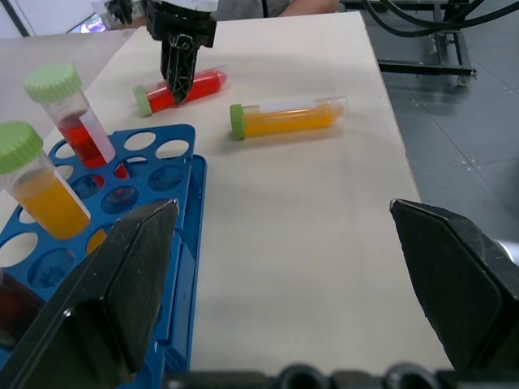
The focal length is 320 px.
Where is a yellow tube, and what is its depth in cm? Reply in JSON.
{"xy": [281, 117], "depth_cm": 31.6}
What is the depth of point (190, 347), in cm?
19.5
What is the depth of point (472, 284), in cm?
6.5
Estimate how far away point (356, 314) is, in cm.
20.0
